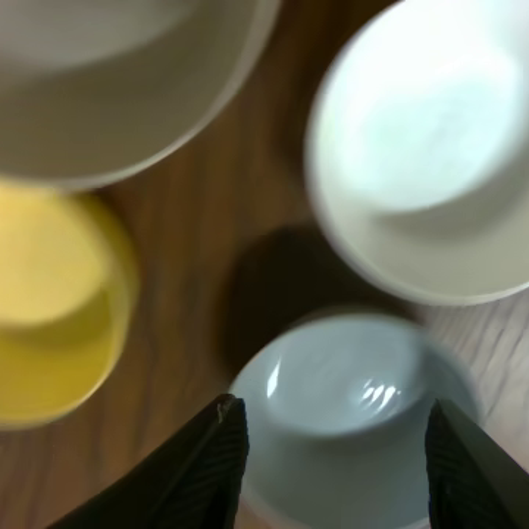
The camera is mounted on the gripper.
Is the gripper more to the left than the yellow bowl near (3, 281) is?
no
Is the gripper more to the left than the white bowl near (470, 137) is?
yes
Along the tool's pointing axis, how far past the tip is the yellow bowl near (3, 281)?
143 millimeters
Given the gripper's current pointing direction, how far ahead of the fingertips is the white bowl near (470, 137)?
155 millimeters
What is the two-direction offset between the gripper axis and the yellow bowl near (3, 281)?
left: 169 millimeters / down: 38 millimeters
